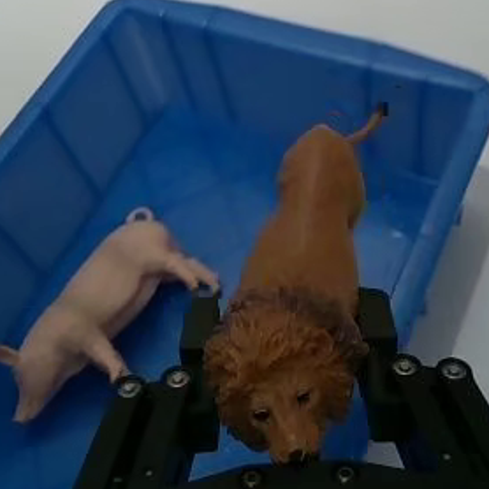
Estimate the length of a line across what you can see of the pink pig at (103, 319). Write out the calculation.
True size ≈ 8.4 cm
Opposite edges: (18, 402), (177, 248)
Size in the image = √((177 − 18)² + (402 − 248)²) = 221 px
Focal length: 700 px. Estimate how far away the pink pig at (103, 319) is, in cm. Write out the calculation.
Depth = focal length × true size / size in the image = 700 × 8.4 / 221 = 26.6 cm
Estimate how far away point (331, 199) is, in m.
0.17
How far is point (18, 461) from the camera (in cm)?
27.0
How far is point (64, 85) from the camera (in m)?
0.29
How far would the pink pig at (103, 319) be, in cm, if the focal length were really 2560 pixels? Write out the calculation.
Depth = focal length × true size / size in the image = 2560 × 8.4 / 221 = 97.3 cm
